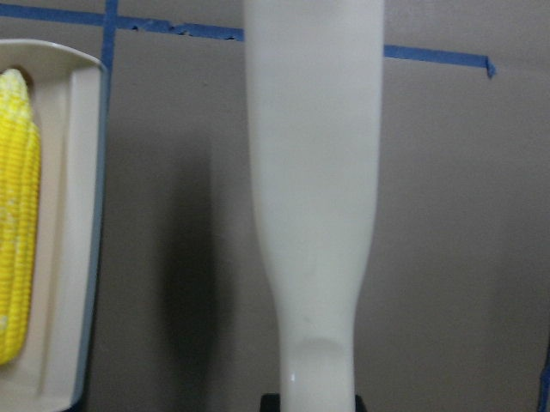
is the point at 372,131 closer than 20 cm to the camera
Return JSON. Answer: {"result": true}
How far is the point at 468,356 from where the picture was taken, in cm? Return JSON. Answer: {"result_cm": 33.9}
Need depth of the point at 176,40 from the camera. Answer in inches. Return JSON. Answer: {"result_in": 12.7}
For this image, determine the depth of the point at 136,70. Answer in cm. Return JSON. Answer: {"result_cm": 32.2}
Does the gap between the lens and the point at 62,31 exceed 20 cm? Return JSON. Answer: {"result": true}
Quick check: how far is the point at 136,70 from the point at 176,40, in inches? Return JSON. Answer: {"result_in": 1.6}
